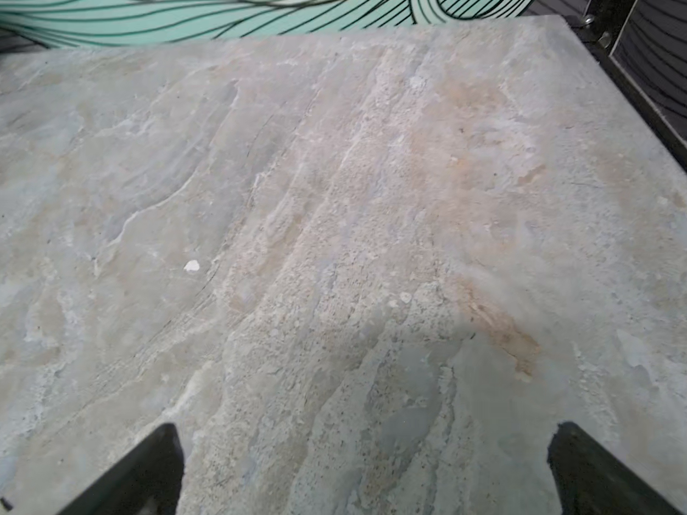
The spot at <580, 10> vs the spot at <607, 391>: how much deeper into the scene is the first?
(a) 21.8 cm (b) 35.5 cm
a
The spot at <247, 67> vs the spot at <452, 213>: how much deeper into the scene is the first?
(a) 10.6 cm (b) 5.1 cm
a
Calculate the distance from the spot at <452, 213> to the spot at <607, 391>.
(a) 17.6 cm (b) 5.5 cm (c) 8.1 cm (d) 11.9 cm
d
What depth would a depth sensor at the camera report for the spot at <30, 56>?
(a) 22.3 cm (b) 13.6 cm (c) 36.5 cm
c
